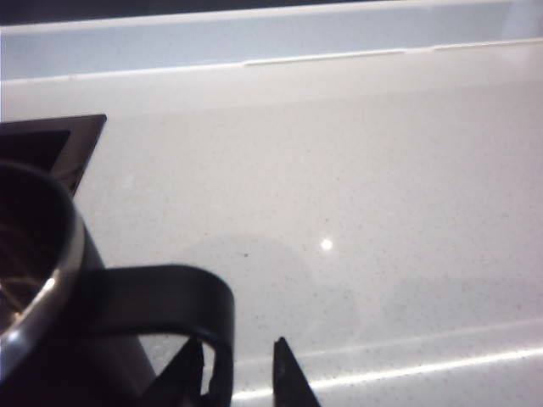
Check which of the spot at [32, 148] and the spot at [138, 95] is farther from the camera.

I'd go with the spot at [138, 95].

Check which of the spot at [500, 143] and the spot at [144, 269] is farther from the camera.

I'd go with the spot at [500, 143].

Check which of the spot at [163, 124] and the spot at [285, 335] is farther from the camera.

I'd go with the spot at [163, 124].

Does the spot at [411, 114] lie beyond 0.7 m of the camera? (Y/N)

N

how far between the spot at [144, 269] and the spot at [163, 124]

They're about 0.284 m apart.

